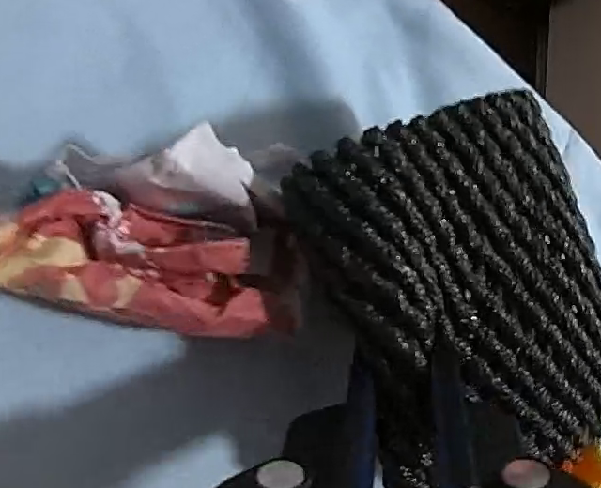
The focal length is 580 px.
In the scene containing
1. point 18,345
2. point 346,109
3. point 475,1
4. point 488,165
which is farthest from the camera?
point 475,1

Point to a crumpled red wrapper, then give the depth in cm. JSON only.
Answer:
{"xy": [100, 255], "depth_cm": 11.4}

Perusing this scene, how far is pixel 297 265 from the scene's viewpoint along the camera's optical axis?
0.136 metres

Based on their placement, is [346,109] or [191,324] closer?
[191,324]

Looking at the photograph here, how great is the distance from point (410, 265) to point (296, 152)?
0.192 ft

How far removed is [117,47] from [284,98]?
0.167 feet

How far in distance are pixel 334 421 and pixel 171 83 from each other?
0.322 ft

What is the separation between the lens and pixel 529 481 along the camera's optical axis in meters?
0.073

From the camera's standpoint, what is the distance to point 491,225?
12.9 cm

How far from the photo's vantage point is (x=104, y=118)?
0.136 metres

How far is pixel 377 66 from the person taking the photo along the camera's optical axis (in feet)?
0.611

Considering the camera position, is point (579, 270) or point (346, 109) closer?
point (579, 270)

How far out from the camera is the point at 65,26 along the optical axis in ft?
0.443

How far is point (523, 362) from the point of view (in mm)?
129

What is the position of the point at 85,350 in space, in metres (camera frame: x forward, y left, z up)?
(0.121, 0.048, -0.024)

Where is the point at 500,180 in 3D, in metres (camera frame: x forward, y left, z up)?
(0.133, -0.048, 0.015)

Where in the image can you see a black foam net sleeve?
[466, 245]

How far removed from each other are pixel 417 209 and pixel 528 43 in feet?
4.059

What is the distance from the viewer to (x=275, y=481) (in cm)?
8.0
